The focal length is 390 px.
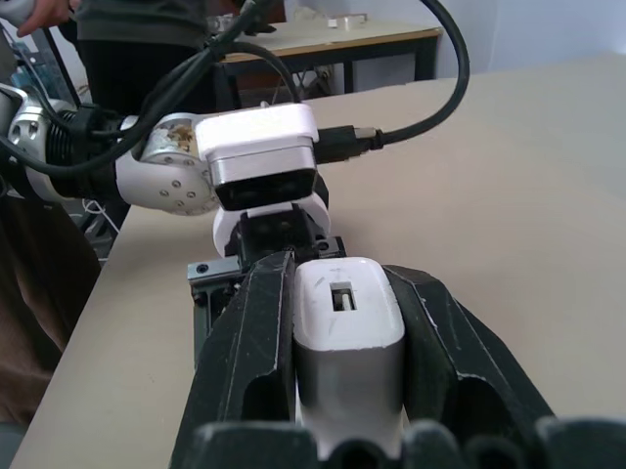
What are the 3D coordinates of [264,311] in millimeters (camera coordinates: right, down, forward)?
(-7, 13, 67)

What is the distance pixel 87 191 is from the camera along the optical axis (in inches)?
10.68

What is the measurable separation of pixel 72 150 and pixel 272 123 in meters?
0.169

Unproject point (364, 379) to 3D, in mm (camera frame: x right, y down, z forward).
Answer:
(11, 28, 73)

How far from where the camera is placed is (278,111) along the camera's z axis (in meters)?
0.158

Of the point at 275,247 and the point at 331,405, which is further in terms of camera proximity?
the point at 275,247

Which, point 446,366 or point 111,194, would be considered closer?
point 446,366

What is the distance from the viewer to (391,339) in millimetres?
72

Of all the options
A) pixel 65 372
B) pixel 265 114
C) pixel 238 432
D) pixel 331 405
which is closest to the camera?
pixel 238 432

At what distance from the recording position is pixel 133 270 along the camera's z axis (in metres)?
0.321

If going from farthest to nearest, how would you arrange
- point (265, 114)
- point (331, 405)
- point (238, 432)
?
point (265, 114) → point (331, 405) → point (238, 432)

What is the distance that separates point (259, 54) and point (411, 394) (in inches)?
7.17

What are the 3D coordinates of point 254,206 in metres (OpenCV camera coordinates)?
(-0.026, -0.013, 0.191)

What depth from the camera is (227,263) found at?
20.5 centimetres

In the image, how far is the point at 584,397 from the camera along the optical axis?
183 millimetres

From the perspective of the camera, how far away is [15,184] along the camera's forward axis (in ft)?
0.882

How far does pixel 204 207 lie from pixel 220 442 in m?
0.249

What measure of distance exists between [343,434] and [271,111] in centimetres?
12.3

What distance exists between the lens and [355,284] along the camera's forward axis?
85 millimetres

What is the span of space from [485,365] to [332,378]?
28 mm

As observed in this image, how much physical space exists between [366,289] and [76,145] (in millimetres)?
242

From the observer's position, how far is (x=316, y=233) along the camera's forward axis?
0.720ft

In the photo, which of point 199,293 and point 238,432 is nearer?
point 238,432
